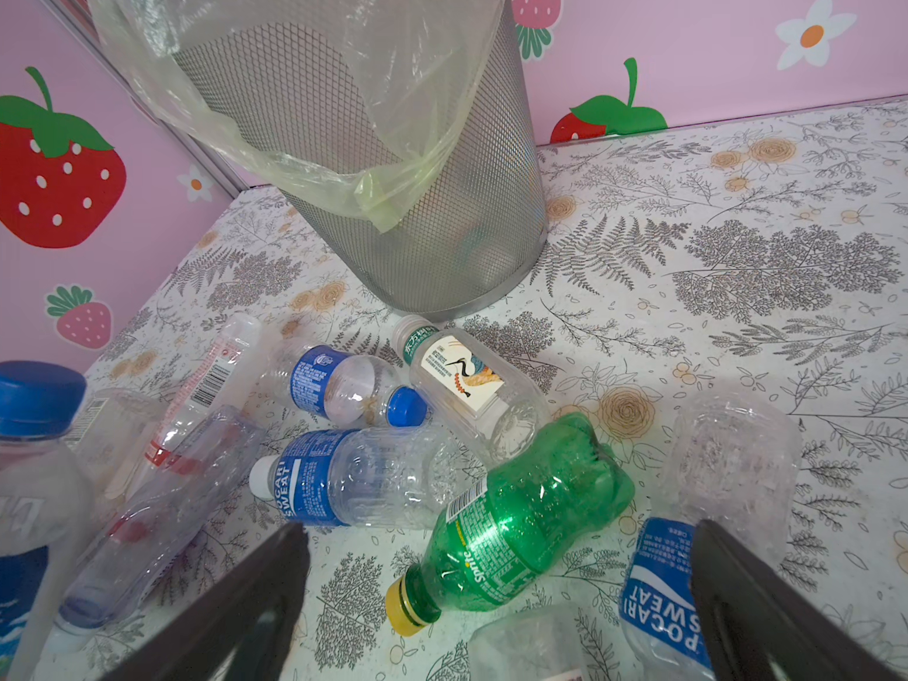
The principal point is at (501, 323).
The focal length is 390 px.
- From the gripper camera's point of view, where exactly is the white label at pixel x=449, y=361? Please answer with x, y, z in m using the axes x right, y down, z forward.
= (-0.036, 0.027, 0.286)
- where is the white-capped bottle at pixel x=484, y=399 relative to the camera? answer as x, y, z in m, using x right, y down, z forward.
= (-0.009, 0.047, 0.251)
